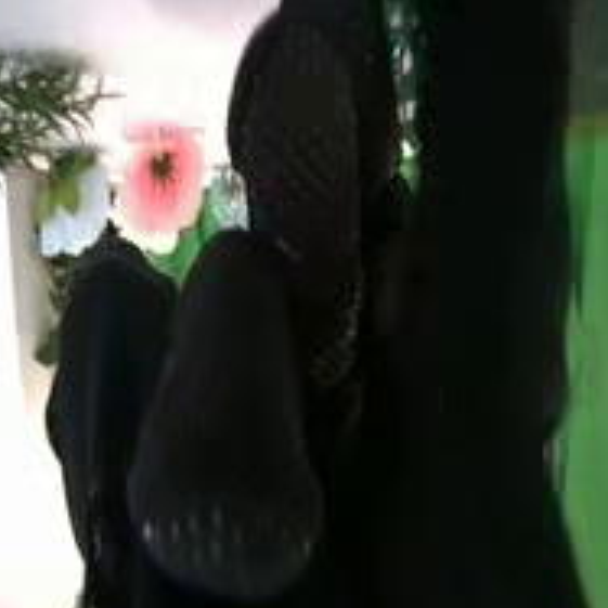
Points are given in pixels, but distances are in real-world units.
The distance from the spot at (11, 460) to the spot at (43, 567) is 0.48 m.
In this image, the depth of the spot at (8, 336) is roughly 2.41 m.
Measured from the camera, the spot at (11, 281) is 2.40 m away.
